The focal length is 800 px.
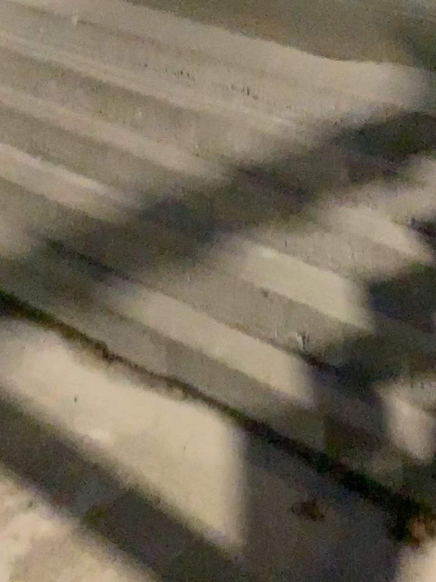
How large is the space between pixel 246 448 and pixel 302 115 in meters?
1.48

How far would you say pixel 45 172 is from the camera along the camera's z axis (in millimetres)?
3311

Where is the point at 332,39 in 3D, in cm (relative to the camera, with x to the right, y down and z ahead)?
(67, -146, 464)

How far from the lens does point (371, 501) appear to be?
7.27ft

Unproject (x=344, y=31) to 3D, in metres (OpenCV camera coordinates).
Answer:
(0.77, -1.58, 4.86)

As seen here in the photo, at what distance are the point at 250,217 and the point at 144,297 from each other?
1.67ft

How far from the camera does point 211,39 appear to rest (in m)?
3.78

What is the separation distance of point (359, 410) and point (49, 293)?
1.19 m

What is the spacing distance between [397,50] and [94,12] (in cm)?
176

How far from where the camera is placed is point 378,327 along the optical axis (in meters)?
2.51

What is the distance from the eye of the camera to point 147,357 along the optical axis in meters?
2.63

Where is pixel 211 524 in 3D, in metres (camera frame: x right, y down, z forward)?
(-0.02, 0.61, 2.09)

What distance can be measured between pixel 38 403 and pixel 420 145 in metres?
1.70

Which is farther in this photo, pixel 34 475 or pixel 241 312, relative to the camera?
pixel 241 312

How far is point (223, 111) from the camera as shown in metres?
3.31

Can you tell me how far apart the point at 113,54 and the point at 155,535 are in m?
2.52

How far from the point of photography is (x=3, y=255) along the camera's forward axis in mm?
3103

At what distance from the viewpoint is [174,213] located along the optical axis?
3.04 meters

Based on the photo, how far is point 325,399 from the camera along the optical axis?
2.39 m
